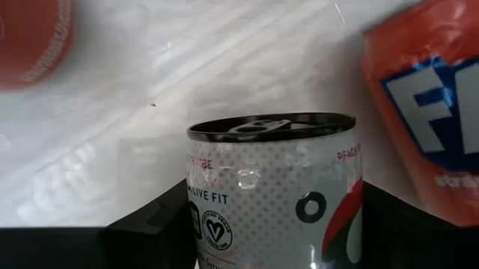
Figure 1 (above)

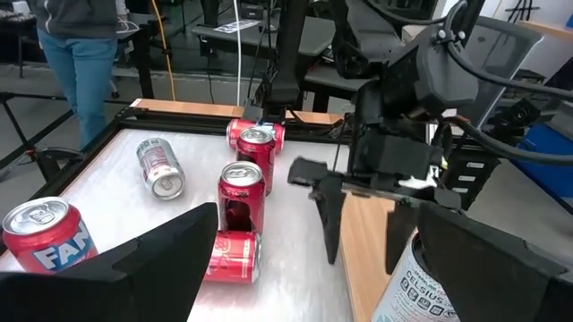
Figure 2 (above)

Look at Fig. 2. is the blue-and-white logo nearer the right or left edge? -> Left.
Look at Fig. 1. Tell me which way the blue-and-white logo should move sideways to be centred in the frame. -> Left.
